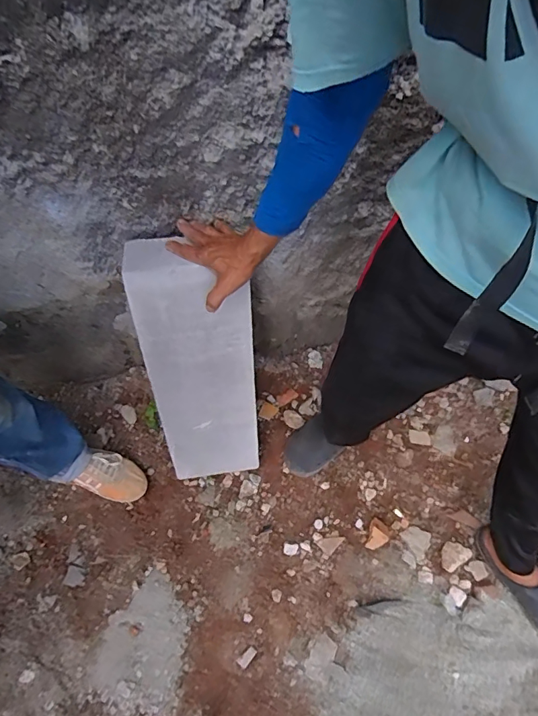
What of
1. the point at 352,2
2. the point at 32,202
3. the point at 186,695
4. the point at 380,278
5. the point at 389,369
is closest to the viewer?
the point at 352,2

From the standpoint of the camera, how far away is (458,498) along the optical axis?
114.4 cm

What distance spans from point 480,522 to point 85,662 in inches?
37.18

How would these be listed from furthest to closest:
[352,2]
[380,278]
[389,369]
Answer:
1. [389,369]
2. [380,278]
3. [352,2]

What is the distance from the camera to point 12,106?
579mm

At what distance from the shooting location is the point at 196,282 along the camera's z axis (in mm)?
734

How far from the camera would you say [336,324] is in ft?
3.805

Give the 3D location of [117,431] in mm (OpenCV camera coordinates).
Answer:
(-394, 191, 1206)

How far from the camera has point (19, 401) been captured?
0.801m

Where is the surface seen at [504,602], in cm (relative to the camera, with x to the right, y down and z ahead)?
(52.2, 54.1, 102.6)

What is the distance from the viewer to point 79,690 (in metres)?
0.972

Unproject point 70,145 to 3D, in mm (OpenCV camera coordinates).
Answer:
(-272, -292, 636)

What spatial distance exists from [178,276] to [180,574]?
2.361ft

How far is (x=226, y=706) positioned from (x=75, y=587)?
418mm

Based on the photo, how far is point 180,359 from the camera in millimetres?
852

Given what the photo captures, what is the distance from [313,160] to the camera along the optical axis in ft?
1.693

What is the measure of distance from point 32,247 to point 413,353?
0.646m

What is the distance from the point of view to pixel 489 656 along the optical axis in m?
0.986

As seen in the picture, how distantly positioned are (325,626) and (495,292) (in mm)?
879

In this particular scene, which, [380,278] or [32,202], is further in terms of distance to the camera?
[32,202]

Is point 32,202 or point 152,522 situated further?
point 152,522

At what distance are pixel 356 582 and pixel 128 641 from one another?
1.708ft

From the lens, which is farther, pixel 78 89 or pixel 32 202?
pixel 32 202
